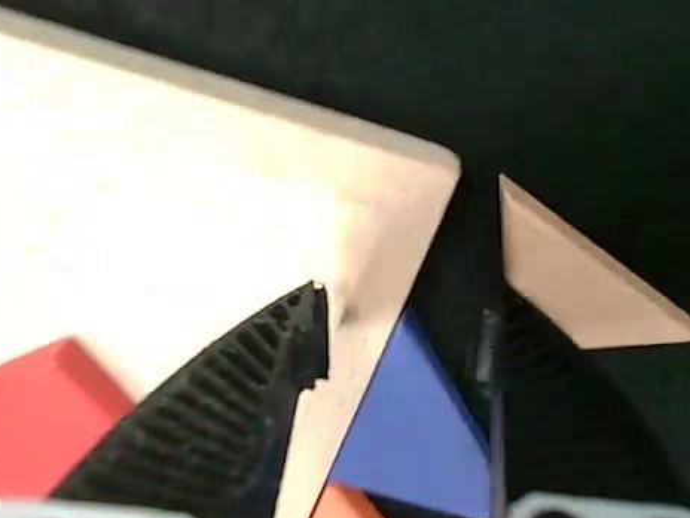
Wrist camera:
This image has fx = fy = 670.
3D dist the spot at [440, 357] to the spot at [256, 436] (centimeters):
5.8
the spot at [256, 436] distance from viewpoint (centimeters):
9.4
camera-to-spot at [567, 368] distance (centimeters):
10.4
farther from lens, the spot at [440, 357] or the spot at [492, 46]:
spot at [440, 357]
